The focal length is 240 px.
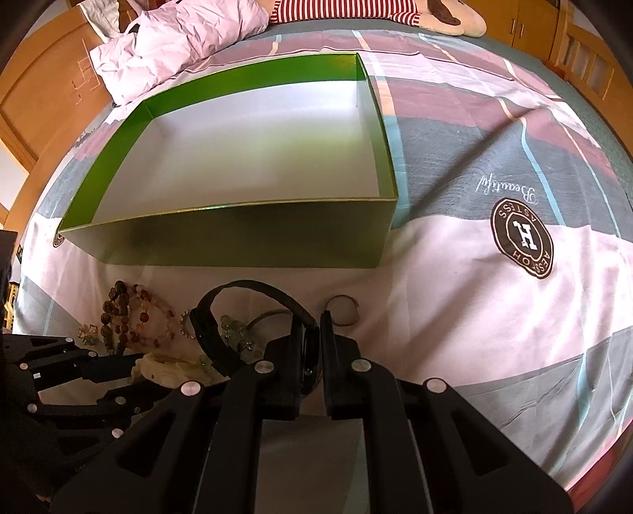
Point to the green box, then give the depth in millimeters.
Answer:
(237, 233), 126 millimeters

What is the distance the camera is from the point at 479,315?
135 mm

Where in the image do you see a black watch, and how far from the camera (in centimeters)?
[209,328], 11.1 centimeters

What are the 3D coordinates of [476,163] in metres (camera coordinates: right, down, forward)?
(0.145, -0.084, 0.170)

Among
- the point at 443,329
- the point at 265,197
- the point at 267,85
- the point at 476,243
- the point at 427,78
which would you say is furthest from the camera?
the point at 427,78

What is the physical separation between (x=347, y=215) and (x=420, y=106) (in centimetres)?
24.0

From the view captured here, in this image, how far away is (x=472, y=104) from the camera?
23.7 cm

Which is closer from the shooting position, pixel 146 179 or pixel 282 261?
pixel 282 261

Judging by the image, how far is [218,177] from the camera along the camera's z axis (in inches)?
8.40

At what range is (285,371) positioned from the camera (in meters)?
0.075

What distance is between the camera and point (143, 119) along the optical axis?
0.220 m

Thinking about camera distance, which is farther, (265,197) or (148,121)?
(148,121)

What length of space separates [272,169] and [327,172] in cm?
5.0

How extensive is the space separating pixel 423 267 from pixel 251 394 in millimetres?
135

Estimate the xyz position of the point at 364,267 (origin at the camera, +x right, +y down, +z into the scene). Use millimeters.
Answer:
(34, 6, 159)

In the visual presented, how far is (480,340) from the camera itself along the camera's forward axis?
0.128 m

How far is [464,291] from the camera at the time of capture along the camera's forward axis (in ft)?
0.474

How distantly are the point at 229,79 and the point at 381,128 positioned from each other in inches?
7.95

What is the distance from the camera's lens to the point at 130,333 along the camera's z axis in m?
0.151
